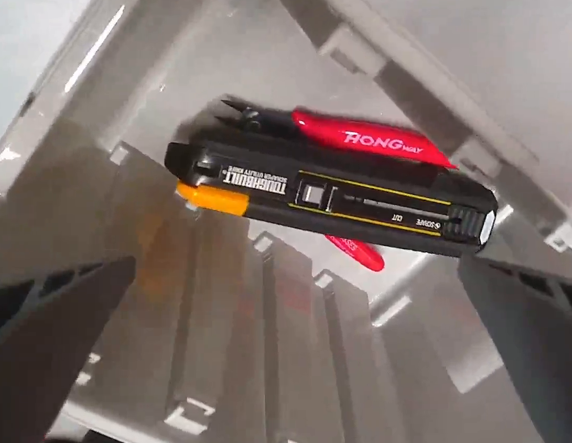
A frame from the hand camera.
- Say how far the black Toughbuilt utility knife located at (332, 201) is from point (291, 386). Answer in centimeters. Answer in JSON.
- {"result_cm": 8}
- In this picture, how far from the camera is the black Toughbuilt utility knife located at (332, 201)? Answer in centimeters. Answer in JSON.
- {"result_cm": 23}
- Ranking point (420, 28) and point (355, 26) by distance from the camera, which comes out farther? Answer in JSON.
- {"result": "point (420, 28)"}
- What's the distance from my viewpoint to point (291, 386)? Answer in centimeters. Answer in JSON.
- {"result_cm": 22}
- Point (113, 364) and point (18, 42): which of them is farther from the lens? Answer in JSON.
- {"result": "point (18, 42)"}
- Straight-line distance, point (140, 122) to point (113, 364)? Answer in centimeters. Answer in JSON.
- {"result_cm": 11}
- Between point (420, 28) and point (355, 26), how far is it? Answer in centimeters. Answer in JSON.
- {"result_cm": 14}
